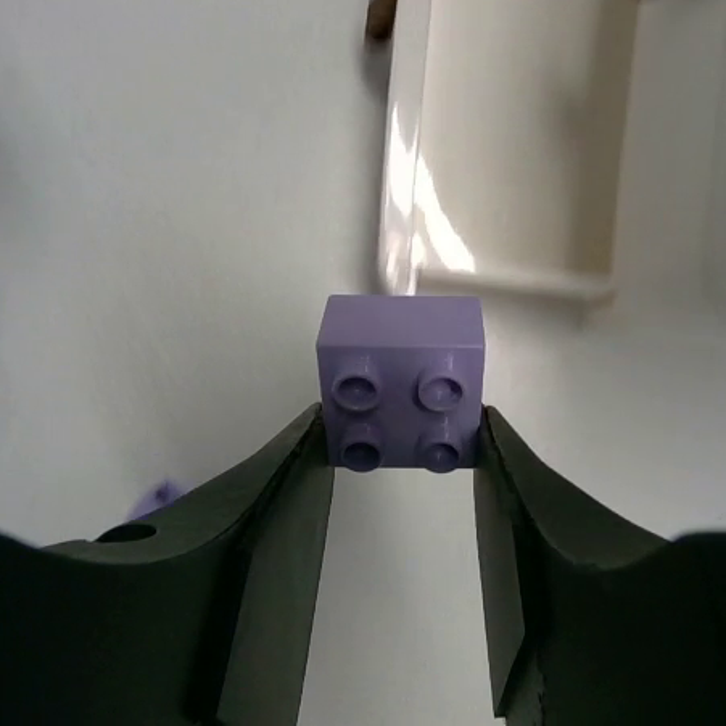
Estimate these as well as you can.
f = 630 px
Before the grasp: does the lavender brick fit within a 62 mm grip aperture?
A. No
B. Yes
Answer: B
